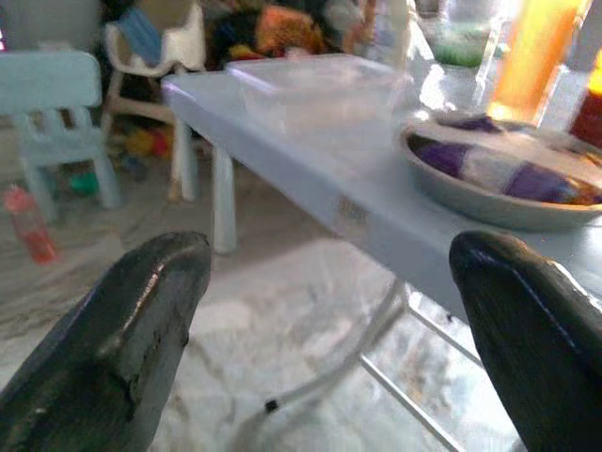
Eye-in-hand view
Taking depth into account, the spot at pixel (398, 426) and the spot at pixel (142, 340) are 986 millimeters apart.
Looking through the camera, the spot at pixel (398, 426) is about 897 millimeters away.
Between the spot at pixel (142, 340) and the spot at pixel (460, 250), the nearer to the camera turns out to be the spot at pixel (142, 340).
